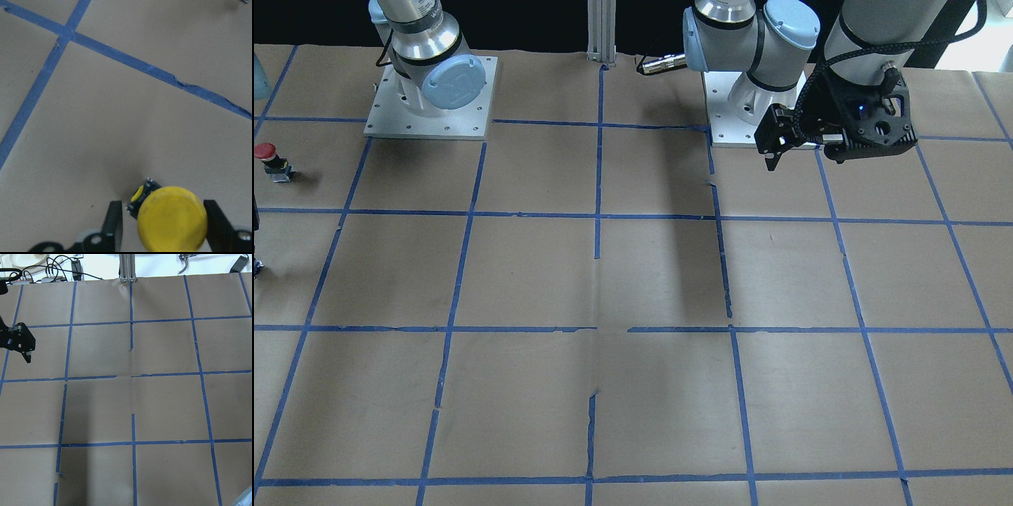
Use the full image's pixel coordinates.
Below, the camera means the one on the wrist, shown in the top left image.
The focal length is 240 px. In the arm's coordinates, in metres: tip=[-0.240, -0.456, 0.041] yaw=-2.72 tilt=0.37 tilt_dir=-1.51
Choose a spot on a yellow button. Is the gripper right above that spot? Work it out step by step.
Yellow button: pixel (172, 217)
Going straight down, the gripper lands at: (162, 214)
Offset right in the picture ≈ 0.001 m
Offset up in the picture ≈ 0.000 m
Picture right, in the arm's axes = (cos(yaw), sin(yaw)) = (cos(-2.72), sin(-2.72)) = (-0.912, -0.409)
Picture up, in the arm's axes = (-sin(yaw), cos(yaw)) = (0.409, -0.912)
Move = offset right × picture right + offset up × picture up = 0.001 × (-0.912, -0.409) + 0.000 × (0.409, -0.912) = (-0.001, 0.000) m
Target = tip + move = (-0.240, -0.456) + (-0.001, 0.000) = (-0.241, -0.456) m
Distance to move = √((-0.001)² + 0.000²) = 0.001 m
Lined up (within 0.02 m)? 0.001 < 0.02, so yes
